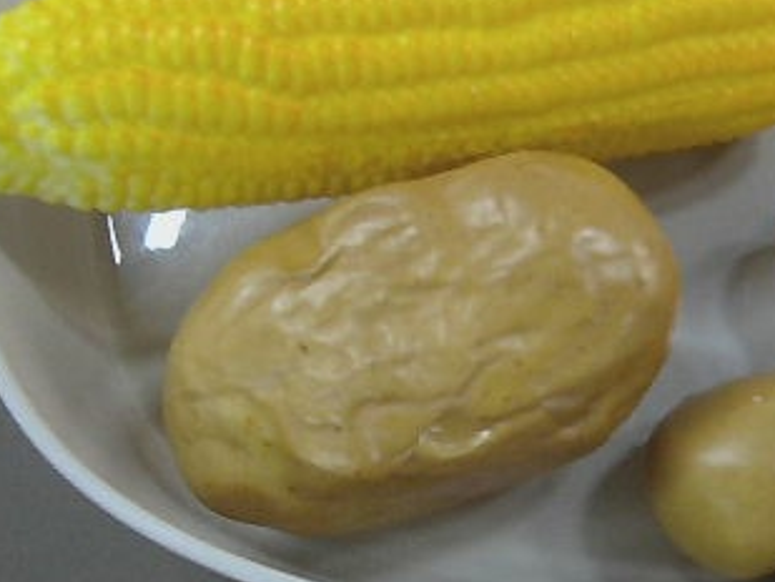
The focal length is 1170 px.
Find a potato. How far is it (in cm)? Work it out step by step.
Pixel: (452, 332)
Opposite edges: (166, 430), (673, 261)
Apparent span = √((673 - 166)² + (430 - 261)²) = 534 px
Actual span ≈ 8.6 cm
Depth = focal length × actual span / apparent span = 1170 × 8.6 / 534 = 18.8 cm
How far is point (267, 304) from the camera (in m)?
0.184
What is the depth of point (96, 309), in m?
0.217
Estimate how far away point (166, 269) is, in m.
0.225
